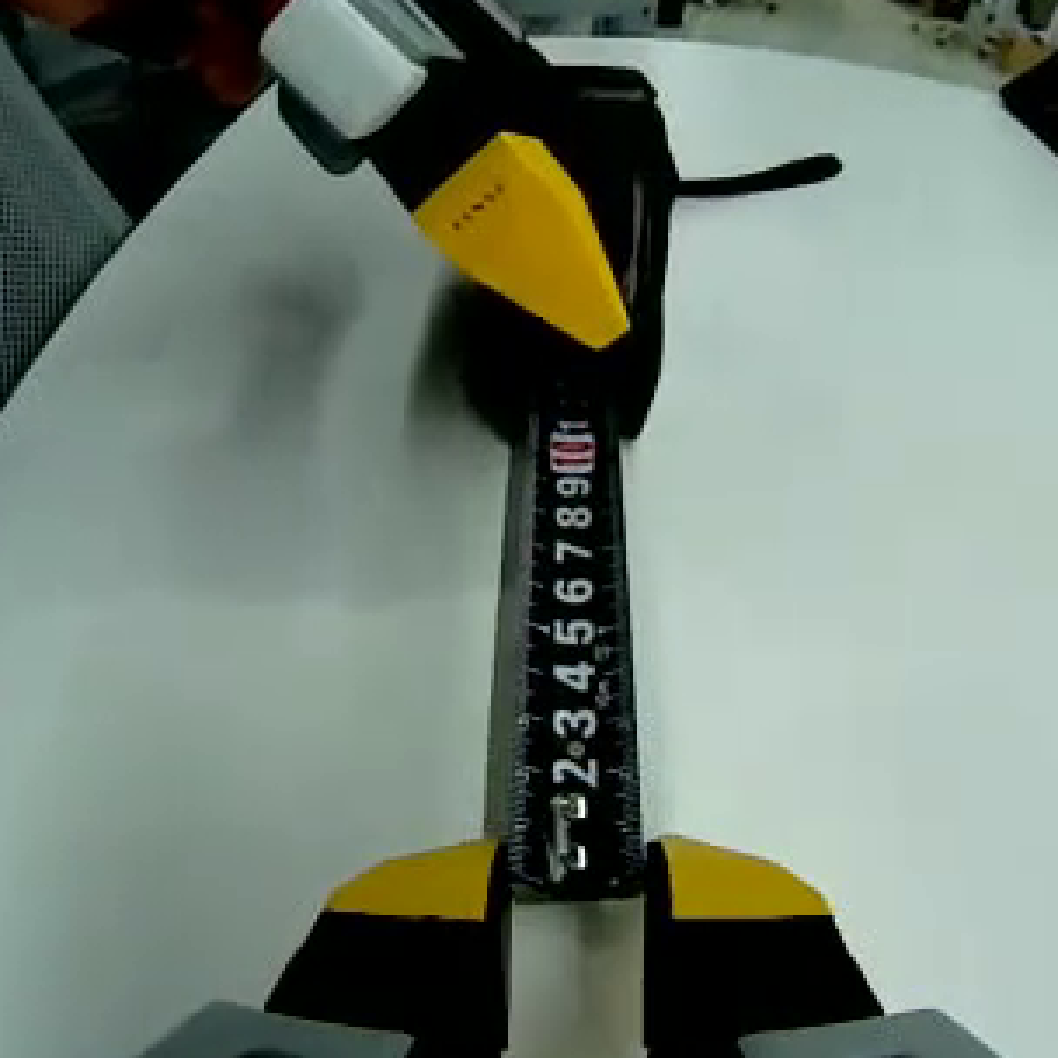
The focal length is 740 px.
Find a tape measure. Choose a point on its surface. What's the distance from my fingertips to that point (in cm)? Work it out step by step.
Where the fingertips would meet: at (598, 815), depth ~ 12.5 cm
Tape measure: at (565, 586), depth ~ 14.5 cm
Ahead = object depth - fingertip depth = 14.5 - 12.5 = 2.0 cm
Right of the fingertips ~ -0.6 cm
Down from the fingertips ~ -4.0 cm
Distance = sqrt(ahead**2 + right**2 + down**2) = sqrt(2.0**2 + (-0.6)**2 + (-4.0)**2) = 4.5 cm
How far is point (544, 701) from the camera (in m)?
0.129
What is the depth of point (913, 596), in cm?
16.8
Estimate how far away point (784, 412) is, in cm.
20.8
